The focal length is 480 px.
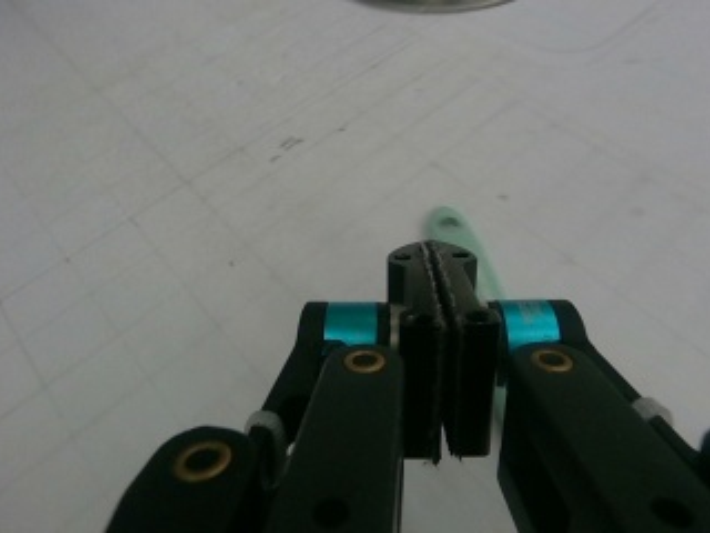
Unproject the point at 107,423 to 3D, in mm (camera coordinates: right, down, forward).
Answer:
(-68, 43, 134)

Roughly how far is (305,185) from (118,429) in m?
0.097

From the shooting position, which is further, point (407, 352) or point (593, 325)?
point (593, 325)

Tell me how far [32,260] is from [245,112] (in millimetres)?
95

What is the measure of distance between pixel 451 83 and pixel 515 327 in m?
0.151

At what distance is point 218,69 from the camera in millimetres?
218

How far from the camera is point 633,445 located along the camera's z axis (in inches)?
2.02

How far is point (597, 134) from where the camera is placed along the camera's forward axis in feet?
0.579

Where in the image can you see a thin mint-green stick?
(453, 238)

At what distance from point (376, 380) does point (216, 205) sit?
0.415 ft

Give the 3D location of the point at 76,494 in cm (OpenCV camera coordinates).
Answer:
(-7.1, 5.8, 12.5)

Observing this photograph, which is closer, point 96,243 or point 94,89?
point 96,243

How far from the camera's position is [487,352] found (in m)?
0.075

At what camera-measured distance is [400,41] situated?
0.219 m

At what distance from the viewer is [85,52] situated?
23.5 cm

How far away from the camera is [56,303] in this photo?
15.7 centimetres

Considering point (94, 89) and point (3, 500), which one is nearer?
point (3, 500)

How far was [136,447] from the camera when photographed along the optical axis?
0.426 feet
